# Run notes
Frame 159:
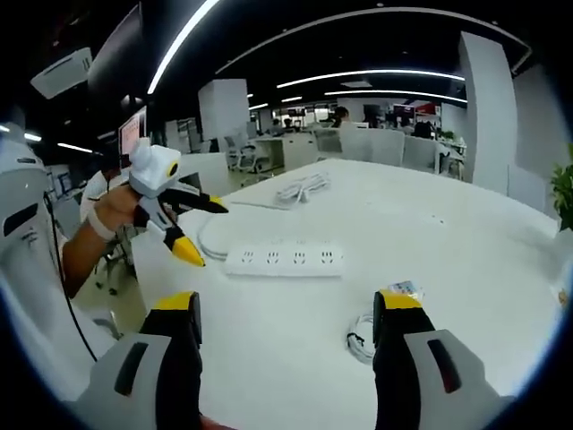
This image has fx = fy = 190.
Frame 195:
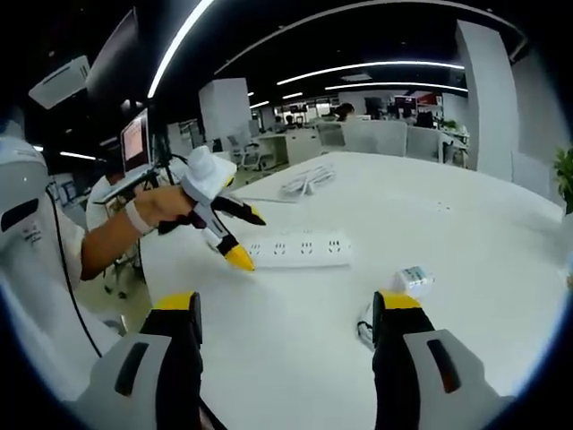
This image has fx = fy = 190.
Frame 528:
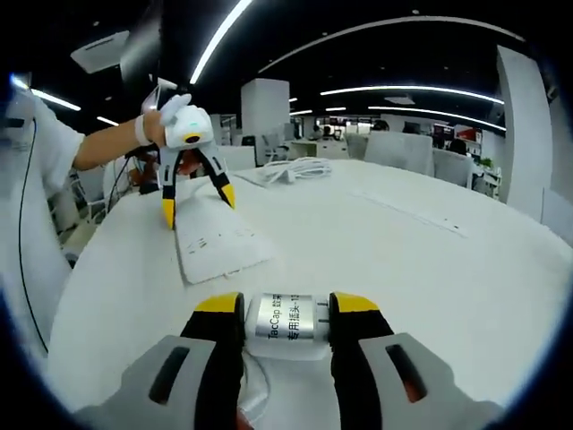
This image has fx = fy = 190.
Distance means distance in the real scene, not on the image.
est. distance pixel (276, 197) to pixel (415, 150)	93.8cm
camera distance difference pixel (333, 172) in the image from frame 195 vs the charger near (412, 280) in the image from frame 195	48.0cm
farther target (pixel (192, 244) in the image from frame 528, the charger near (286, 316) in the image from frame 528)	pixel (192, 244) in the image from frame 528
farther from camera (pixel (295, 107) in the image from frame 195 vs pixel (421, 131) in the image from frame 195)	pixel (295, 107) in the image from frame 195
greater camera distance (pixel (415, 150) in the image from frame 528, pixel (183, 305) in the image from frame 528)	pixel (415, 150) in the image from frame 528
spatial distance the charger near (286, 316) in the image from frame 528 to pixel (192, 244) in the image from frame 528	13.1cm
